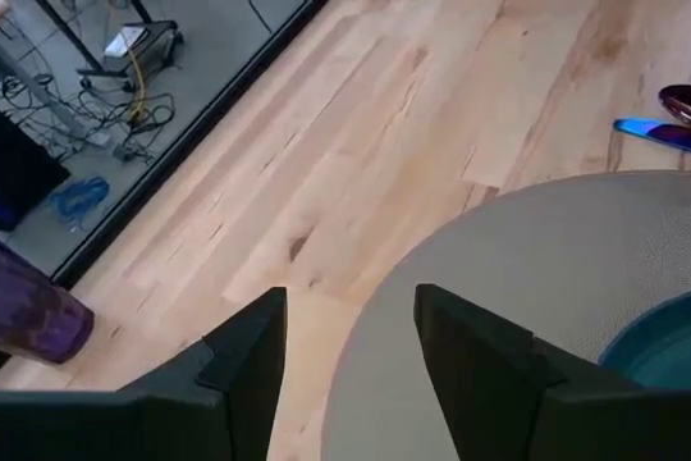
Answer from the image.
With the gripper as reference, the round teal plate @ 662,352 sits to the right.
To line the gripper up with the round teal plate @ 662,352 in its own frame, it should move 0.170 meters right and 0.075 meters down.
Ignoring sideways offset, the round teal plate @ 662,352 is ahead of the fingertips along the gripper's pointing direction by 0.084 meters.
